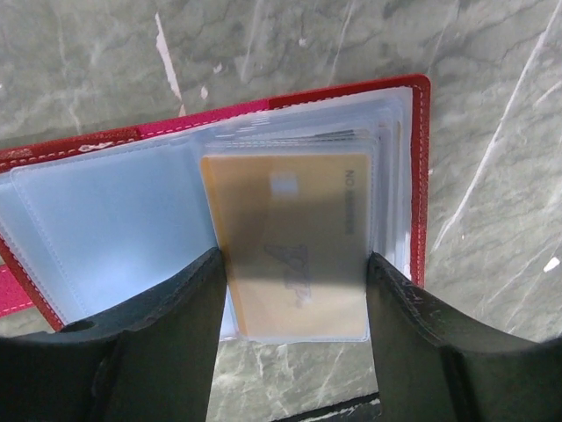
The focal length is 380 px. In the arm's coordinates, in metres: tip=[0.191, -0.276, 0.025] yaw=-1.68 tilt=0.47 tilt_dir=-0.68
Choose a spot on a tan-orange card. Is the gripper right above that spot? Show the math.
Tan-orange card: pixel (288, 200)
Going straight down, the gripper lands at: (298, 257)
Offset right in the picture ≈ -0.006 m
Offset up in the picture ≈ 0.031 m
Picture right, in the arm's axes = (cos(yaw), sin(yaw)) = (cos(-1.68), sin(-1.68)) = (-0.109, -0.994)
Picture up, in the arm's axes = (-sin(yaw), cos(yaw)) = (0.994, -0.109)
Move = offset right * picture right + offset up * picture up = -0.006 * (-0.109, -0.994) + 0.031 * (0.994, -0.109) = (0.031, 0.003) m
New position = tip + move = (0.191, -0.276) + (0.031, 0.003) = (0.222, -0.273) m
Distance to move = sqrt(0.031^2 + 0.003^2) = 0.031 m
Lined up (within 0.02 m)? 0.031 >= 0.02, so no
